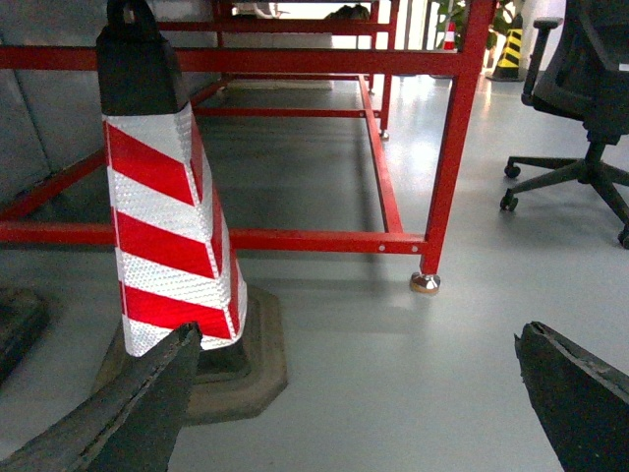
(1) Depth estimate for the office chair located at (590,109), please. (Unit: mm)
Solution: 1171mm
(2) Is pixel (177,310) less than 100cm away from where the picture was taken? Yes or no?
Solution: yes
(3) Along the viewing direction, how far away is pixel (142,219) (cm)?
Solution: 61.0cm
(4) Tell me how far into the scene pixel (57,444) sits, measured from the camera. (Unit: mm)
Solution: 62mm
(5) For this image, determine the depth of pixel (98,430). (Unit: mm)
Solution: 64mm
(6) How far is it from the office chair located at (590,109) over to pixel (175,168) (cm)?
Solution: 121.5cm
